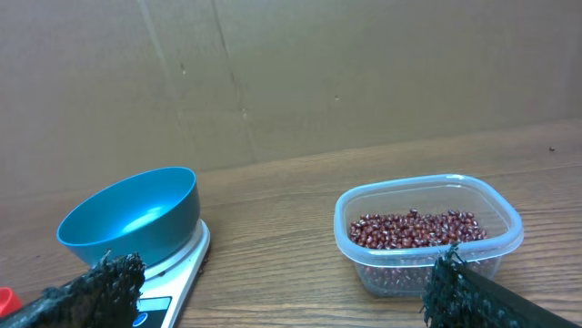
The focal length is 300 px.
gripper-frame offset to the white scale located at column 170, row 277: 14.1 cm left, 19.6 cm down, 18.7 cm forward
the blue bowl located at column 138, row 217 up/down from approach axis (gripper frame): 18.6 cm down
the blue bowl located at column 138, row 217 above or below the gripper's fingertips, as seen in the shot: above
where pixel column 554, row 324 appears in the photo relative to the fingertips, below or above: below
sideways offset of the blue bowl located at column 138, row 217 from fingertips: 22.7 cm left
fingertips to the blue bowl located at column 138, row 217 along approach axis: 29.4 cm
